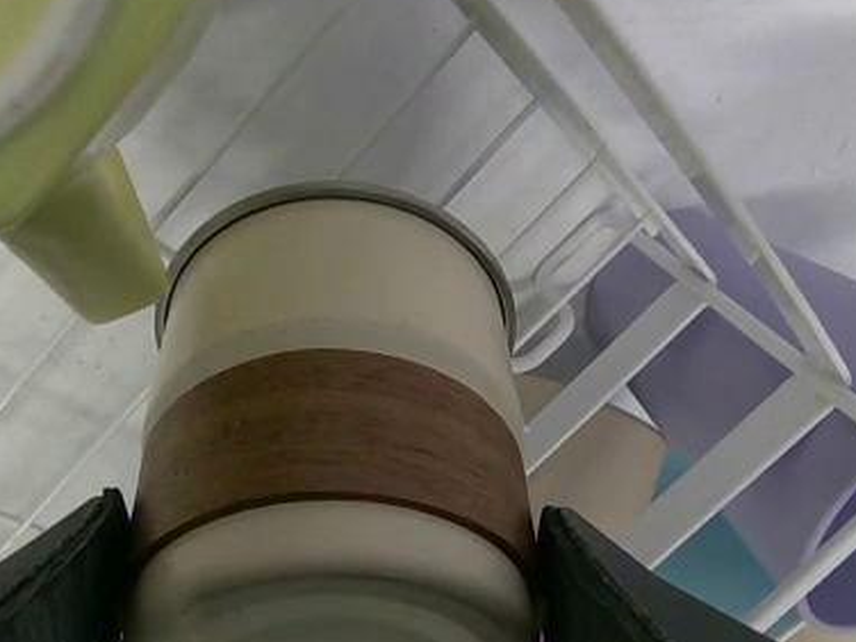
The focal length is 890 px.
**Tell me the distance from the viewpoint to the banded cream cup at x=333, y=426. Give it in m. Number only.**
0.121

